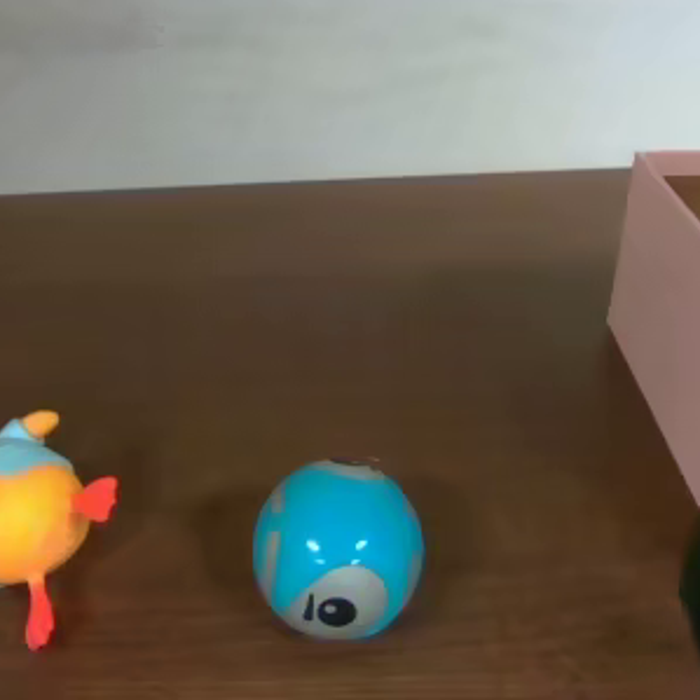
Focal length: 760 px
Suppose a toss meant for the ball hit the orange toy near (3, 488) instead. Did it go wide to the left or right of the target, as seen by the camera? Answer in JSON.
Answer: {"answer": "left"}
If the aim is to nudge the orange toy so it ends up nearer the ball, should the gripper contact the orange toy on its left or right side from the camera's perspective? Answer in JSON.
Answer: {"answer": "left"}
